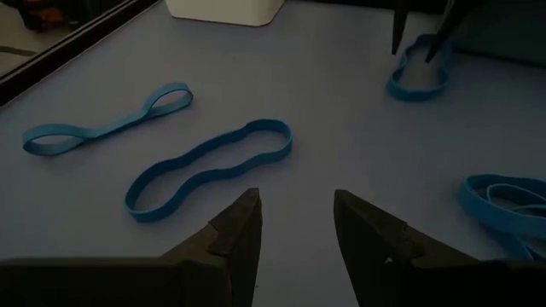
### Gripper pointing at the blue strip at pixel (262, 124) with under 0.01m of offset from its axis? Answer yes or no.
No.

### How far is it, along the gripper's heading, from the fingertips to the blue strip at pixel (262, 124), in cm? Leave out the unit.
17

